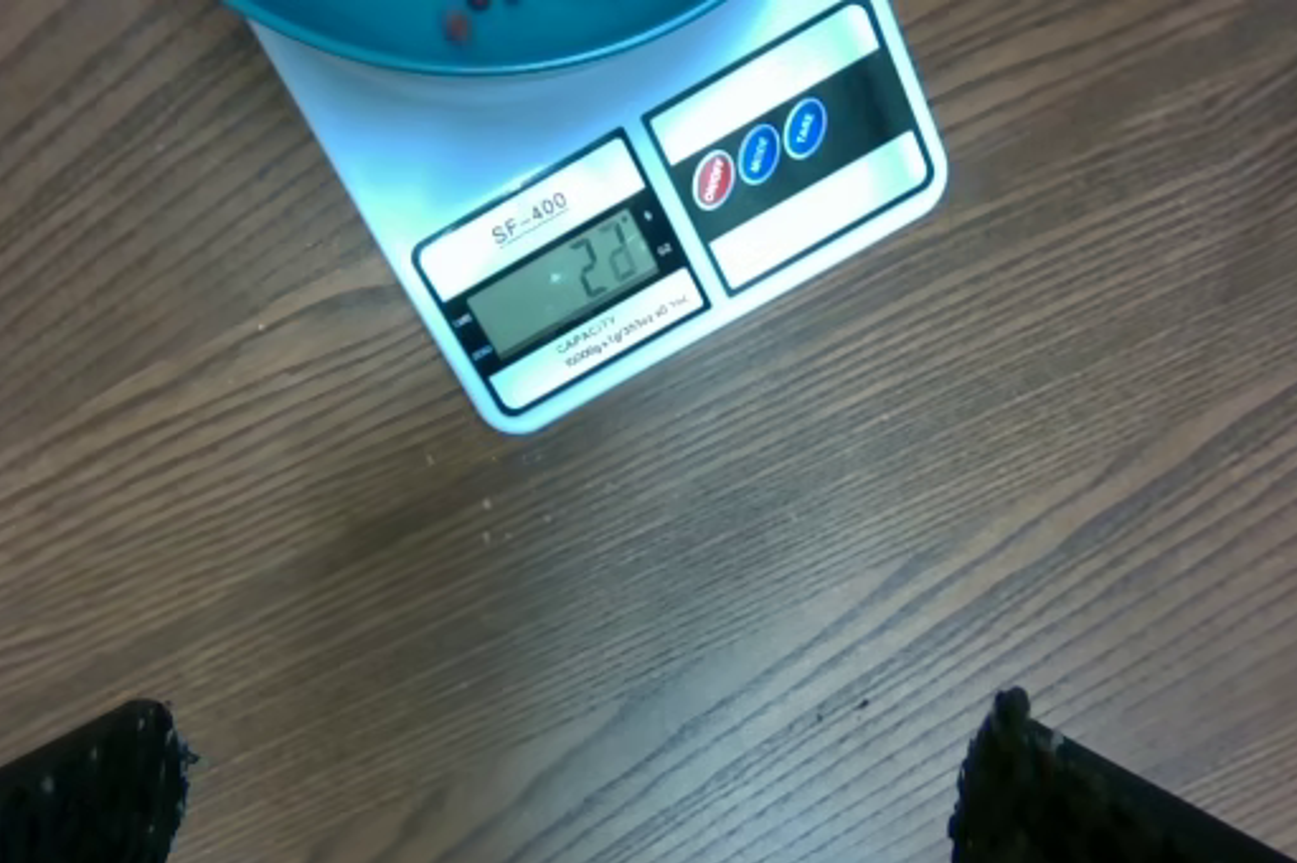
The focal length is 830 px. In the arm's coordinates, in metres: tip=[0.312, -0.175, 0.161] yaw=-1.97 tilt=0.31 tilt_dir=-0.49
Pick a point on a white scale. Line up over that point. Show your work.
White scale: at (602, 201)
Where the gripper would land: (568, 487)
Gap right in the picture ≈ 0.009 m
Gap up in the picture ≈ 0.085 m
Picture right, in the arm's axes = (cos(yaw), sin(yaw)) = (cos(-1.97), sin(-1.97)) = (-0.389, -0.921)
Picture up, in the arm's axes = (-sin(yaw), cos(yaw)) = (0.921, -0.389)
Move = gap right · picture right + gap up · picture up = 0.009 · (-0.389, -0.921) + 0.085 · (0.921, -0.389) = (0.075, -0.041) m
Goal = tip + move = (0.312, -0.175) + (0.075, -0.041) = (0.387, -0.216) m
Distance to move = √(0.075² + (-0.041)²) = 0.085 m
Lined up already (within 0.02 m)? 0.085 ≥ 0.02, so no
